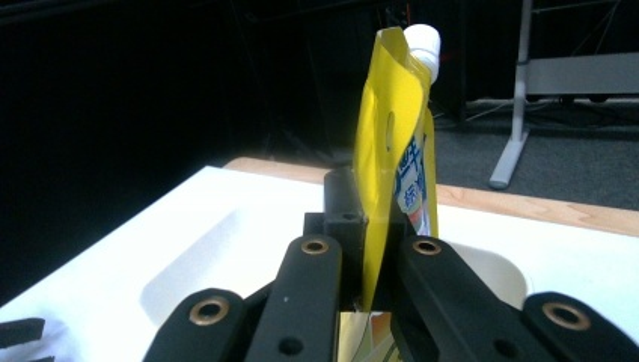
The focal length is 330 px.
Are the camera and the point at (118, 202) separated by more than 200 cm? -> No.
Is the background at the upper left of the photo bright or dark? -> Dark
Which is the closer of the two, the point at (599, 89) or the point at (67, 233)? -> point at (67, 233)
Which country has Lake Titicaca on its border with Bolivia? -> Lake Titicaca lies on the border between Bolivia and Peru.
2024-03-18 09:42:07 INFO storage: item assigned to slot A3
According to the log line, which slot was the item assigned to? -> Slot A3
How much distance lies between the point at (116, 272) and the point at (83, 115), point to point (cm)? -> 69.4
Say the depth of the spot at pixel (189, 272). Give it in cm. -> 26.1
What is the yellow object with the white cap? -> A spouted pouch
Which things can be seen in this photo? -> A black gripper, a yellow pouch with a white cap, a white tabletop with a wooden edge, a grey metal leg and a dark floor are in view.
